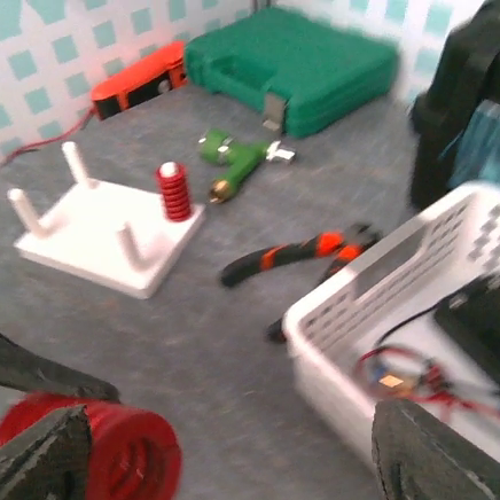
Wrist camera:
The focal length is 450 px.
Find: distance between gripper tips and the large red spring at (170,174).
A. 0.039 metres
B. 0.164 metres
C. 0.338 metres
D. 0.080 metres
C
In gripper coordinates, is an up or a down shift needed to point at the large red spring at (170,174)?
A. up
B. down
B
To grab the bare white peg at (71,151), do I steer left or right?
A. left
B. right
A
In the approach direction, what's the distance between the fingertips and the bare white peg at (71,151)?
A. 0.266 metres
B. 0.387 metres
B
